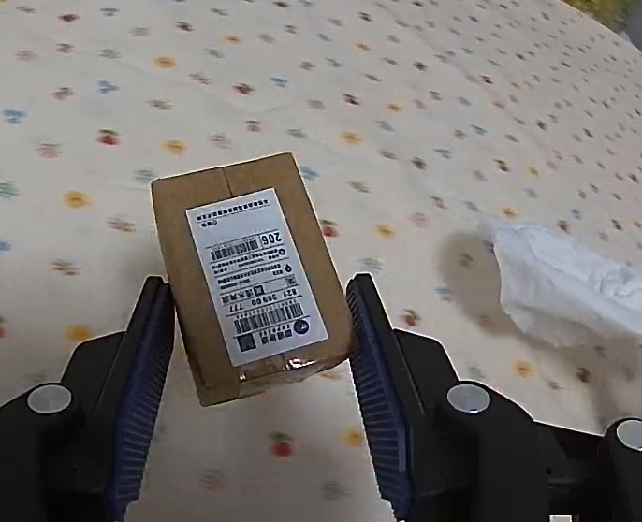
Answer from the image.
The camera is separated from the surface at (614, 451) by 7.3 cm.
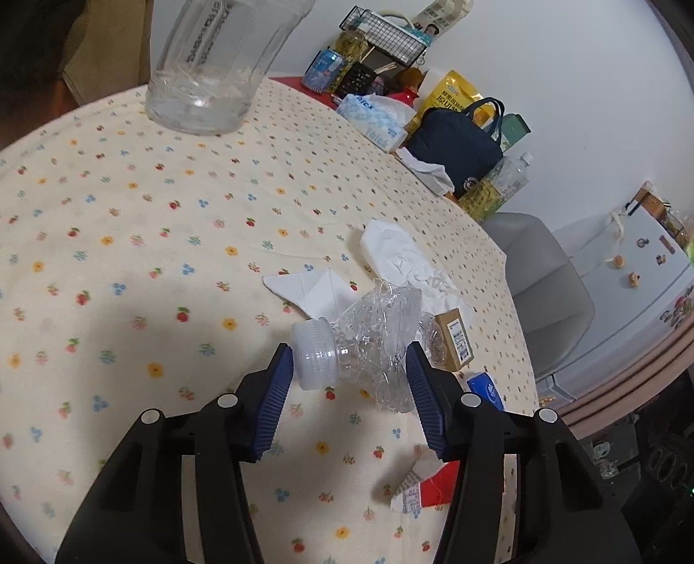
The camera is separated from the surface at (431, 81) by 70.3 cm.
